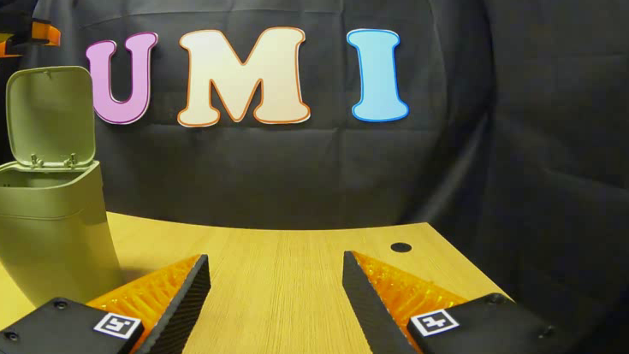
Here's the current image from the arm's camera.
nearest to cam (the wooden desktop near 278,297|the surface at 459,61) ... the wooden desktop near 278,297
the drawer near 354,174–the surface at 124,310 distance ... not in frame
